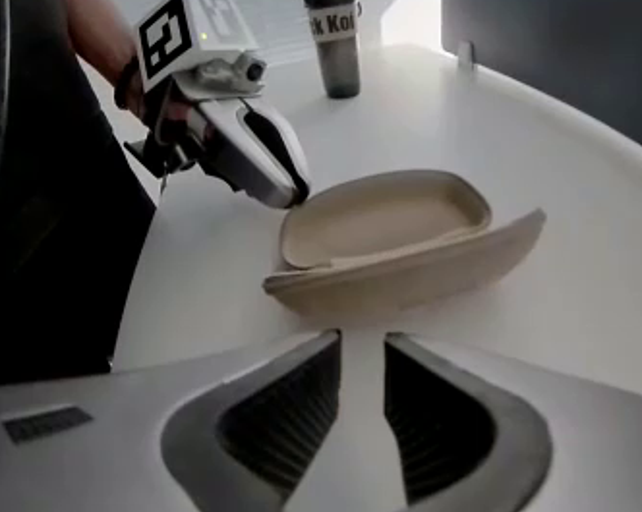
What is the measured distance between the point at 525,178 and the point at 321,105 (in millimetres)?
360

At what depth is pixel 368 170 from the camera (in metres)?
0.323

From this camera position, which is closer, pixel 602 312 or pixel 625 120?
pixel 602 312

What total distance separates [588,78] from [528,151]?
0.506ft

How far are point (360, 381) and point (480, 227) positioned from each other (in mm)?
145

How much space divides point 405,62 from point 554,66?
1.203 ft

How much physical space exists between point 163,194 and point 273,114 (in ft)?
0.745

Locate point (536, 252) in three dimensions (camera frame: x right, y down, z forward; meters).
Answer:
(0.180, 0.005, 0.208)

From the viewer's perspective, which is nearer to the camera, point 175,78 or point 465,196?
point 175,78

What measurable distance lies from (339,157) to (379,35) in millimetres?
660

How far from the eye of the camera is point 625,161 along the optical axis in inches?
9.11

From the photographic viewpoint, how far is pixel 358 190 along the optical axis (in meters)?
0.242

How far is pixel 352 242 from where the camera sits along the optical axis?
0.239m

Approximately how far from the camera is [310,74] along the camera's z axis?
2.009 ft

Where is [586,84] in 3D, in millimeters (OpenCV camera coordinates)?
(362, -217, 250)

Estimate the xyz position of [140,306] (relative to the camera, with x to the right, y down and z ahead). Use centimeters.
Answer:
(-17.1, 5.3, 26.7)

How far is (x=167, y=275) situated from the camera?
285mm

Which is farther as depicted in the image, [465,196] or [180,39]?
[465,196]

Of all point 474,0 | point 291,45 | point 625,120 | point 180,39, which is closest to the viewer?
point 180,39

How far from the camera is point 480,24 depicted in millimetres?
386

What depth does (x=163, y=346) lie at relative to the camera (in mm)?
235

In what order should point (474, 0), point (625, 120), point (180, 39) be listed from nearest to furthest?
point (180, 39) → point (625, 120) → point (474, 0)

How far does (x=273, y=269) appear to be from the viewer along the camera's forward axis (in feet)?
0.859
